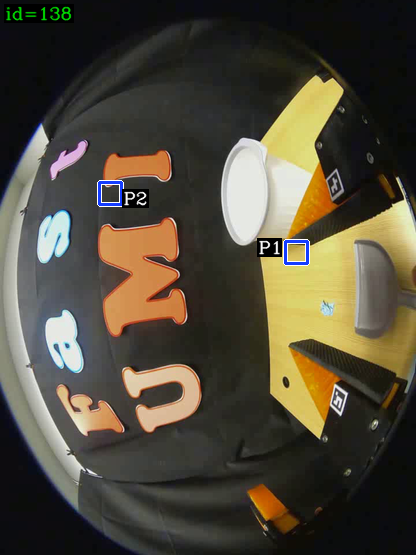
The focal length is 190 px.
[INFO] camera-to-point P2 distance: 21.5 in
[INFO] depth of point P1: 20.9 in
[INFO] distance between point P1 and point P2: 30.3 in
